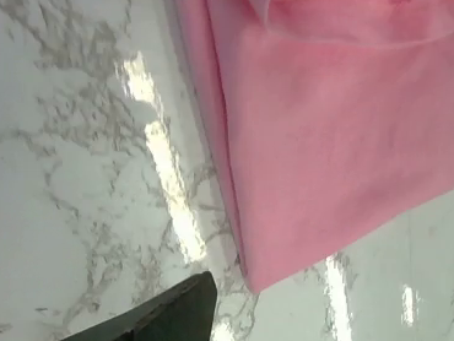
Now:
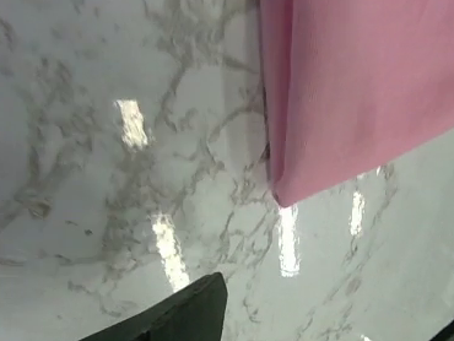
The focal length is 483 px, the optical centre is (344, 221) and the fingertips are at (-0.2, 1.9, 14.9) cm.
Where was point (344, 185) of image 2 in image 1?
[306, 274]
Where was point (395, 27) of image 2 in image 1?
[311, 170]
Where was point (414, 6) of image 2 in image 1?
[323, 155]
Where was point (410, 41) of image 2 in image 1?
[326, 175]
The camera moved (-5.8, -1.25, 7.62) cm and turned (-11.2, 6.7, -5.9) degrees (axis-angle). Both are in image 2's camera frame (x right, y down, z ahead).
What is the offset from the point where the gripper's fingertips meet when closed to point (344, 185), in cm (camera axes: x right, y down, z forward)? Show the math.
Same point in image 1: (306, 274)
Lens distortion: small
Corrected for the turn = (306, 274) rotated by (11.2, -6.7, 5.9) degrees = (248, 172)
Shift in x = 248 − 344 = -96 px
Pixels from centre = 248 − 344 = -96 px
Depth = (focal length × move right − pixels from centre × move ahead) / shift = (483 × (-5.8) − (-96) × 7.62) / (-96) = (-2801.4 − (-731.52)) / (-96) = -2069.88 / (-96) = 21.6 cm
Right of the camera = (x − centre x) × depth / focal length = (344 − 344) × 21.6 / 483 = 0.0 cm
Down from the camera = (y − centre y) × depth / focal length = (185 − 221) × 21.6 / 483 = -1.6 cm
Offset = (right, down, depth) − fingertips = (0.0, -1.6, 21.6) − (-0.2, 1.9, 14.9) = (0.2, -3.5, 6.7) cm
Is that point where the fingertips would close? no
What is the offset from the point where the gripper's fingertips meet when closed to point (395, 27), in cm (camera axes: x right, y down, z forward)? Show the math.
Same point in image 1: (311, 170)
Lens distortion: small
Corrected for the turn = (311, 170) rotated by (11.2, -6.7, 5.9) degrees = (262, 63)
Shift in x = 262 − 395 = -133 px
Pixels from centre = 262 − 344 = -82 px
Depth = (focal length × move right − pixels from centre × move ahead) / shift = (483 × (-5.8) − (-82) × 7.62) / (-133) = (-2801.4 − (-624.84)) / (-133) = -2176.56 / (-133) = 16.4 cm
Right of the camera = (x − centre x) × depth / focal length = (395 − 344) × 16.4 / 483 = 1.7 cm
Down from the camera = (y − centre y) × depth / focal length = (27 − 221) × 16.4 / 483 = -6.6 cm
Offset = (right, down, depth) − fingertips = (1.7, -6.6, 16.4) − (-0.2, 1.9, 14.9) = (1.9, -8.5, 1.5) cm
Is that point where the fingertips would close? no
